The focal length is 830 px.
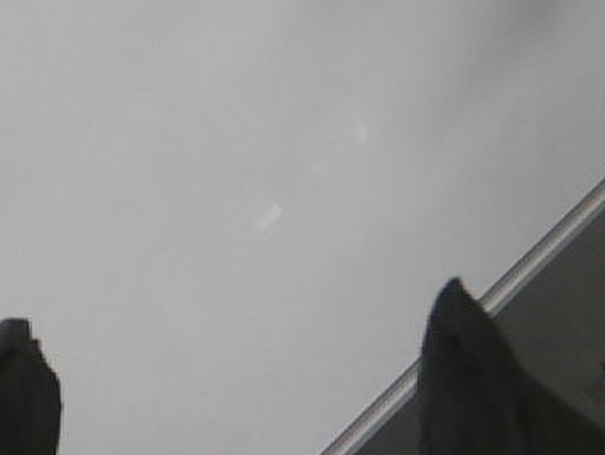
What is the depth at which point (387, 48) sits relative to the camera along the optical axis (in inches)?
15.52

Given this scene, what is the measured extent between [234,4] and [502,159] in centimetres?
18.8

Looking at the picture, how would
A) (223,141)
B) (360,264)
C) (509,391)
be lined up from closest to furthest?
(509,391) < (223,141) < (360,264)

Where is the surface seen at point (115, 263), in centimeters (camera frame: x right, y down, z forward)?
(-8.3, 1.6, 36.4)

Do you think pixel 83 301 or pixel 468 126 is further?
pixel 468 126

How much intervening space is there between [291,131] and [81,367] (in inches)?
5.67

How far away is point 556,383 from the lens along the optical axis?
1.085 meters

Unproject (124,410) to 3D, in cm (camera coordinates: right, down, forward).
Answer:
(-8.4, 8.6, 39.2)

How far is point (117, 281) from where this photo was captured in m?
0.367

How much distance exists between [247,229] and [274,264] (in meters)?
0.026

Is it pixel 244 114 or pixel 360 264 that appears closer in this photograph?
pixel 244 114

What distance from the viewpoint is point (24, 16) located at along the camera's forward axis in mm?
306

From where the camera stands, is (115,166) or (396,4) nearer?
(115,166)

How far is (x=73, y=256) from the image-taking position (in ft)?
1.153

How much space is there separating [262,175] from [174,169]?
1.75 inches

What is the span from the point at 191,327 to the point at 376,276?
106 millimetres

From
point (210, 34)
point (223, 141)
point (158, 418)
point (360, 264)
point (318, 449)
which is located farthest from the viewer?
point (318, 449)

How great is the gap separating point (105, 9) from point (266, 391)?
0.213 meters

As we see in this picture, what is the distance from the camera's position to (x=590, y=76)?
0.474 meters

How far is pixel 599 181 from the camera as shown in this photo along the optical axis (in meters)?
0.512

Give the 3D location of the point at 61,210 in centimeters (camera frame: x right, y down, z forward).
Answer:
(-10.1, -0.7, 34.1)

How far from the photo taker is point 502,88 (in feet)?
1.451

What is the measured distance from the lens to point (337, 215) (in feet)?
1.365
